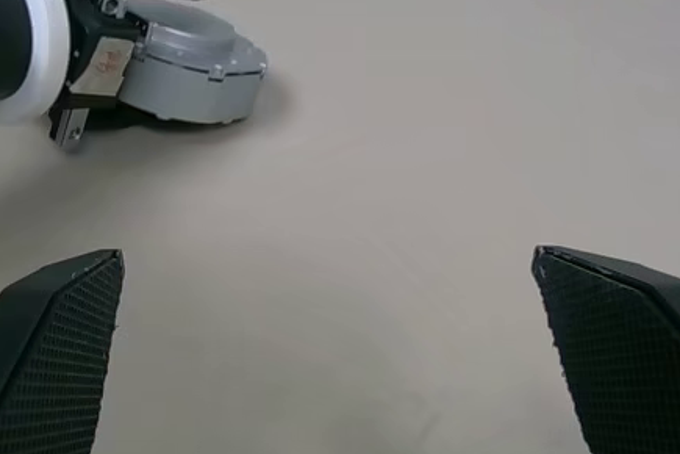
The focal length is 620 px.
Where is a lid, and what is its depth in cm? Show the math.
Location: (191, 66)
Endpoints: (133, 55), (263, 73)
Size in the image = √((263 - 133)² + (73 - 55)²) = 131 px
Actual size ≈ 6.0 cm
Distance = focal length × actual size / size in the image = 620 × 6.0 / 131 = 28.4 cm
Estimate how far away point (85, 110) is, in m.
0.255
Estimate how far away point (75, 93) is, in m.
0.241
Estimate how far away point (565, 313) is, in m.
0.094
